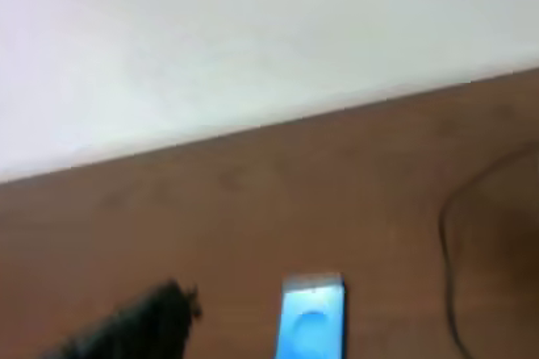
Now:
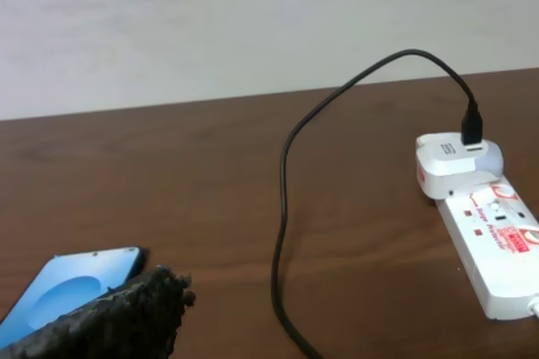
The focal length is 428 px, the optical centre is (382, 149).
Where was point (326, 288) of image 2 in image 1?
[487, 323]
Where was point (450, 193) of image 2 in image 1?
out of view
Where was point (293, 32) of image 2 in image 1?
[413, 48]
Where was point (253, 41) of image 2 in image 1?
[377, 60]
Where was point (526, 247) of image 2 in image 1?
out of view
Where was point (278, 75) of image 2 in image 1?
[401, 84]
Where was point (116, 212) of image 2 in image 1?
[310, 244]
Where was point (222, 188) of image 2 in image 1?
[383, 219]
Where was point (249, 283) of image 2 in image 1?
[428, 316]
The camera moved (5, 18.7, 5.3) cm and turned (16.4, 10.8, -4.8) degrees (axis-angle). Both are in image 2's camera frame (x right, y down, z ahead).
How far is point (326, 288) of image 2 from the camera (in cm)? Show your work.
In image 1: (487, 323)
Lens distortion: small
Corrected for the turn = (487, 323) rotated by (-16.4, -10.8, 4.8) degrees = (392, 489)
Shift in y = 489 − 288 = 201 px
Pixels from centre = 489 − 149 = 340 px
Depth = (focal length × move down − pixels from centre × move ahead) ÷ shift = (428 × 18.7 − 340 × 5.3) ÷ 201 = (8003.6 − 1802) ÷ 201 = 6201.6 ÷ 201 = 30.9 cm
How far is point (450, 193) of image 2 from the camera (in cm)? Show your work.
In image 1: out of view, so can't triangulate
Estimated depth ≈ 34.8 cm
